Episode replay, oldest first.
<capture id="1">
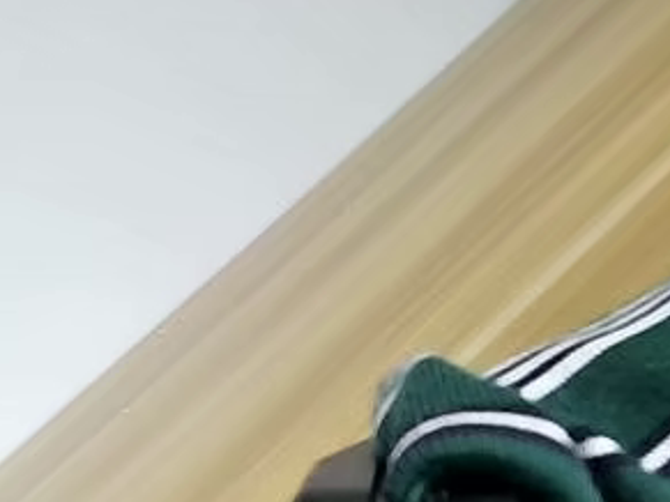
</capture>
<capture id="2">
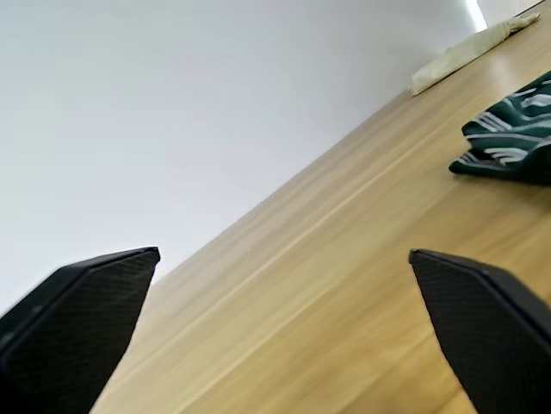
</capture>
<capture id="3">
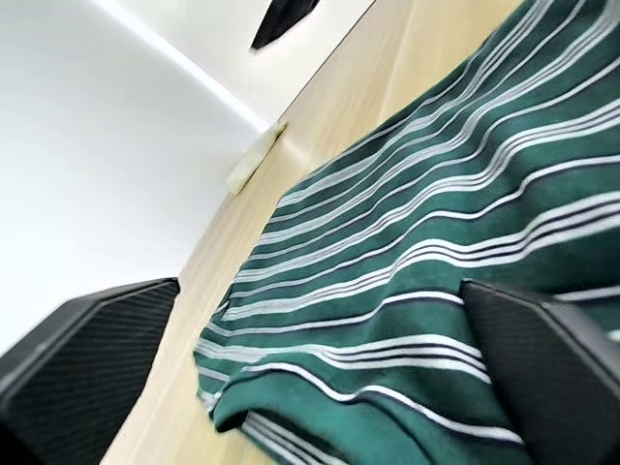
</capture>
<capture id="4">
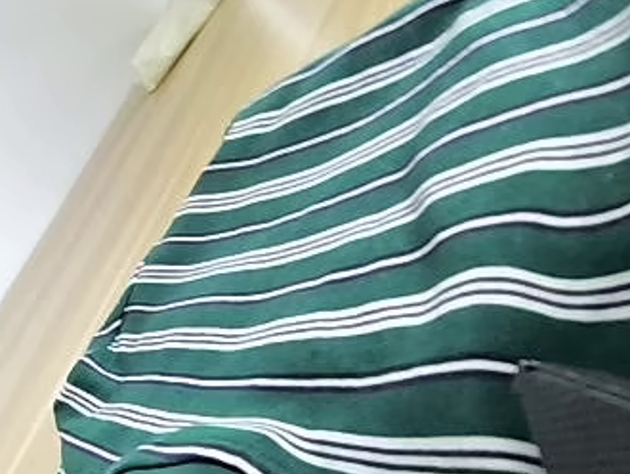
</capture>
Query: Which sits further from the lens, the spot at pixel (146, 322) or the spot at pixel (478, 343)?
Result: the spot at pixel (146, 322)
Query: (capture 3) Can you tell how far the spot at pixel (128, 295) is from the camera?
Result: 0.07 meters
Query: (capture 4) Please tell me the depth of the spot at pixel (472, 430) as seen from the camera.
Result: 0.12 meters
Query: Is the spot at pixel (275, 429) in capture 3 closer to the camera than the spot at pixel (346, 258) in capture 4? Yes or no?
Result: yes
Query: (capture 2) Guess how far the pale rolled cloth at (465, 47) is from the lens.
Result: 0.57 meters
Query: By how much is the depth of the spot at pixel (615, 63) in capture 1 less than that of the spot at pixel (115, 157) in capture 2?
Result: 0.08 meters
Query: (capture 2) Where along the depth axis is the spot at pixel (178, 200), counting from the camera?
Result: 0.58 meters
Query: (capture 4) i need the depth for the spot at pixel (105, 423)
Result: 0.24 meters
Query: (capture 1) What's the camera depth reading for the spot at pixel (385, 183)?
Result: 0.57 meters
